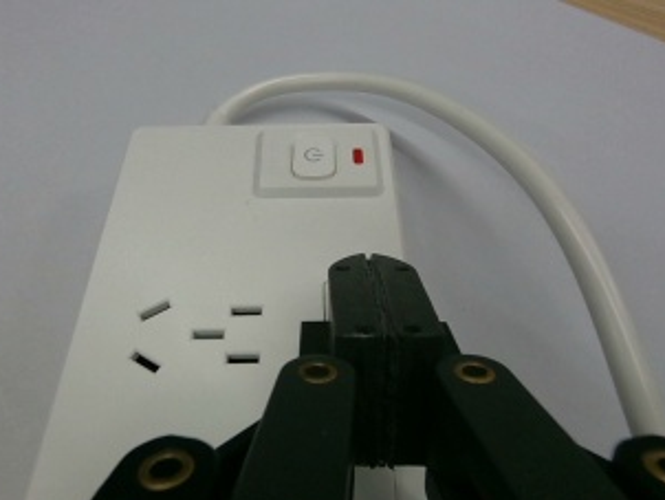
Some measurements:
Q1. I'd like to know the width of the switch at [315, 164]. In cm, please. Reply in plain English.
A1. Around 1.3 cm, I'd say.

